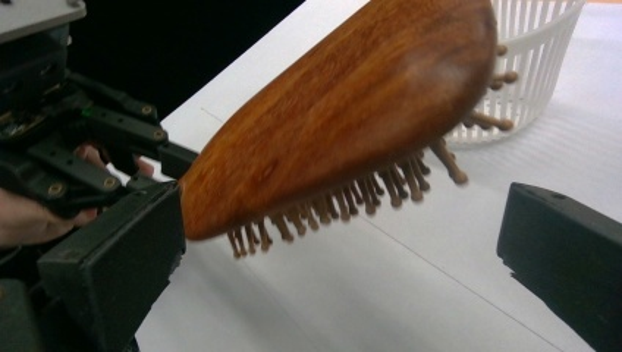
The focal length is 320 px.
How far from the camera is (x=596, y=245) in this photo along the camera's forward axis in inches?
2.57

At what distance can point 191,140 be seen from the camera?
42.1 centimetres

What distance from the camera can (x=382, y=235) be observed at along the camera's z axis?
240mm

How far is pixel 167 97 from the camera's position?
1183 mm

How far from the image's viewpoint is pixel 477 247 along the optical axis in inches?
8.21

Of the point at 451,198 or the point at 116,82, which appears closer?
the point at 451,198

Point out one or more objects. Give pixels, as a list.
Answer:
- brush [345,118]

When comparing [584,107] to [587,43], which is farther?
[587,43]

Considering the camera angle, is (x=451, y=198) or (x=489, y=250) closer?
(x=489, y=250)

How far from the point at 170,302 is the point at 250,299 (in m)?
0.081

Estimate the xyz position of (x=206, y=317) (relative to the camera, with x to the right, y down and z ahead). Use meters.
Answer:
(-0.084, 0.114, 0.256)

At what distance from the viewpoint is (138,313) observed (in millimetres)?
67

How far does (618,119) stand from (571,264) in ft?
0.748

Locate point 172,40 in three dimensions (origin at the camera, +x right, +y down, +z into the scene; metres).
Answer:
(-0.480, -0.471, 1.102)

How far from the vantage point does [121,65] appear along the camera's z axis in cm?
104.7

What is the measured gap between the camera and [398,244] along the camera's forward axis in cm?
23.1

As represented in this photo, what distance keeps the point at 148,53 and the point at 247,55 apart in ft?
2.482

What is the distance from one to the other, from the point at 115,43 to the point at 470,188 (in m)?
1.152
